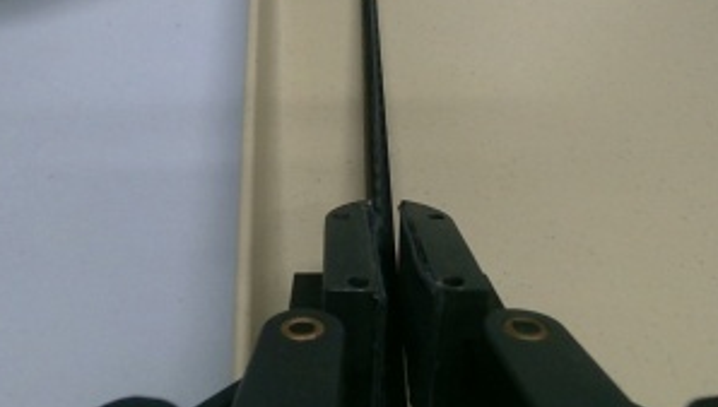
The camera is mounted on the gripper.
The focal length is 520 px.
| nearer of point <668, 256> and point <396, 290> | Point <396, 290> |
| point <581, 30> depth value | 0.173 metres |
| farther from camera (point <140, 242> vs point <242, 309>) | Point <140, 242> |
